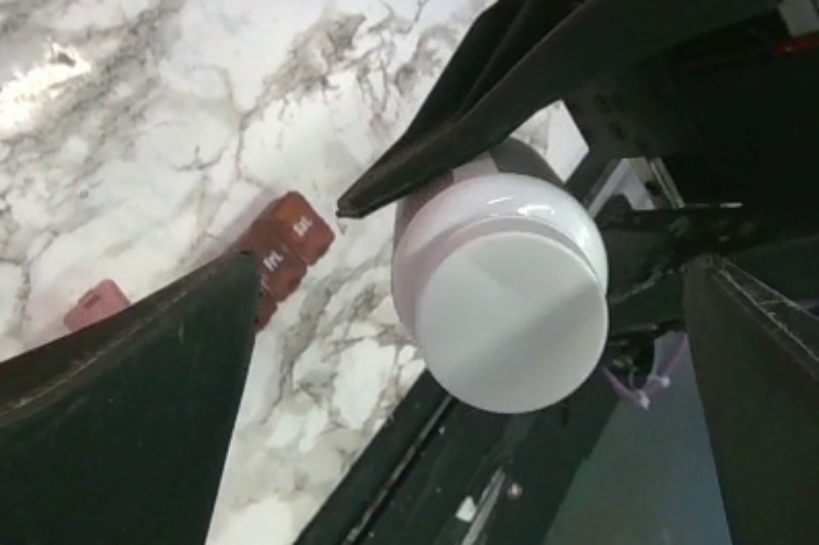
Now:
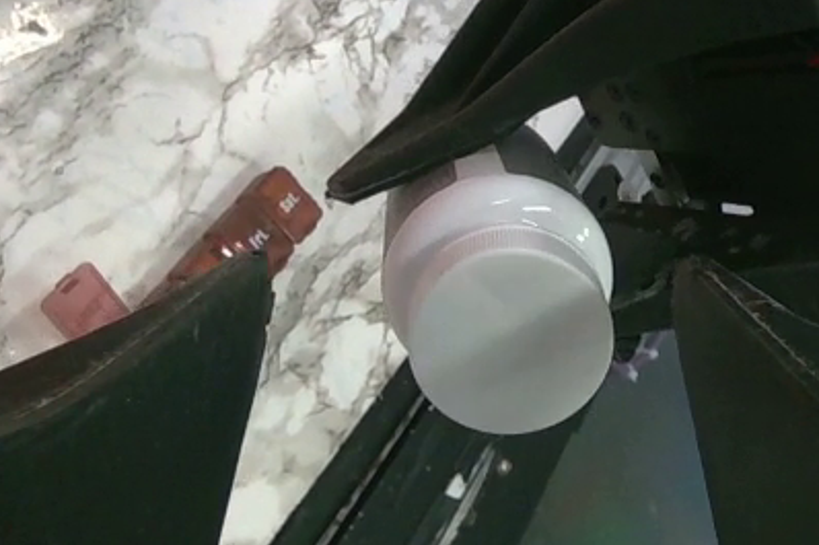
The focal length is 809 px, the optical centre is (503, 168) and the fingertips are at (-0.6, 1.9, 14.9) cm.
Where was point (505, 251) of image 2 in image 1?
[503, 236]
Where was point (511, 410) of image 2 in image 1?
[518, 388]
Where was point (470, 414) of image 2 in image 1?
[476, 391]
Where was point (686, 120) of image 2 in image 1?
[668, 120]
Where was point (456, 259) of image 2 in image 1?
[456, 246]
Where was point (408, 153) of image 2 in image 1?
[410, 165]
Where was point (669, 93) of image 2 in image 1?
[650, 96]
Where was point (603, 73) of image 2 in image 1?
[584, 76]
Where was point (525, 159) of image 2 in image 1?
[519, 162]
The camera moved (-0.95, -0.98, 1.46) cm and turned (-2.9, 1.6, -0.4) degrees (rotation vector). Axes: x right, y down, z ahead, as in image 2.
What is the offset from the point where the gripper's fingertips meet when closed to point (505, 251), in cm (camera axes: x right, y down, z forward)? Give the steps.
In image 1: (503, 236)
Lens distortion: small
Corrected for the turn = (503, 236) rotated by (2.9, -1.6, 0.4) degrees = (480, 195)
Parallax in y = 195 - 251 = -56 px
Pixels from centre = 195 - 168 = 27 px
Depth = (focal length × move down - pixels from centre × move ahead) / parallax = (809 × (-0.98) - 27 × 1.46) / (-56) = (-792.82 - 39.42) / (-56) = -832.24 / (-56) = 14.9 cm
Right of the camera = (x - centre x) × depth / focal length = (505 - 503) × 14.9 / 809 = 0.0 cm
Down from the camera = (y - centre y) × depth / focal length = (251 - 168) × 14.9 / 809 = 1.5 cm
From the fingertips = (right, down, depth) - fingertips = (0.0, 1.5, 14.9) - (-0.6, 1.9, 14.9) = (0.6, -0.4, 0.0) cm
Between the fingers? yes
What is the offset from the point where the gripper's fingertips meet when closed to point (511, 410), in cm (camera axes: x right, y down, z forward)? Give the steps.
In image 1: (518, 388)
Lens distortion: small
Corrected for the turn = (518, 388) rotated by (2.9, -1.6, 0.4) degrees = (494, 345)
Parallax in y = 345 - 410 = -65 px
Pixels from centre = 345 - 168 = 177 px
Depth = (focal length × move down - pixels from centre × move ahead) / parallax = (809 × (-0.98) - 177 × 1.46) / (-65) = (-792.82 - 258.42) / (-65) = -1051.24 / (-65) = 16.2 cm
Right of the camera = (x - centre x) × depth / focal length = (511 - 503) × 16.2 / 809 = 0.2 cm
Down from the camera = (y - centre y) × depth / focal length = (410 - 168) × 16.2 / 809 = 4.8 cm
From the fingertips = (right, down, depth) - fingertips = (0.2, 4.8, 16.2) - (-0.6, 1.9, 14.9) = (0.8, 2.9, 1.3) cm
Between the fingers? no
